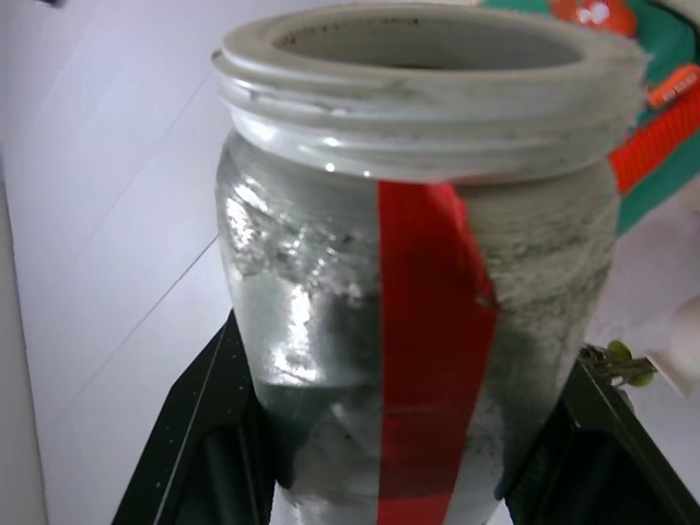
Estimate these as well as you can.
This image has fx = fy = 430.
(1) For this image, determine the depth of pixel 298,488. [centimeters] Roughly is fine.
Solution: 7 cm
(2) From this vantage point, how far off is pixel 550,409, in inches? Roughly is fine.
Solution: 2 in
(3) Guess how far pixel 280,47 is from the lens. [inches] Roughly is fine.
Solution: 2 in
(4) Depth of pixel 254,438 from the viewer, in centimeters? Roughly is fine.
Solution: 6 cm
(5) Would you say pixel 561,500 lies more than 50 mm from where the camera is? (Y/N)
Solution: Y
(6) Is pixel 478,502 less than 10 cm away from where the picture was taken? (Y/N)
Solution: Y
